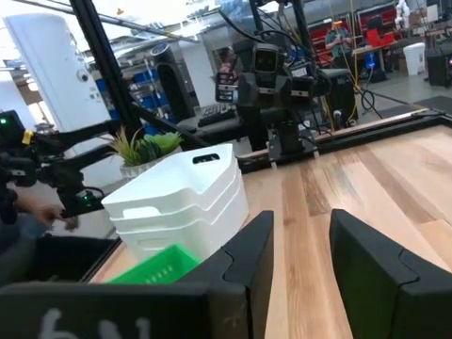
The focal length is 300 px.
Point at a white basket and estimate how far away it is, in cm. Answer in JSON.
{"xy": [201, 235], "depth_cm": 43.2}
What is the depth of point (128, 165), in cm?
65.6
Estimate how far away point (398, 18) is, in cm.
421.3
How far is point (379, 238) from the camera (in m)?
0.078
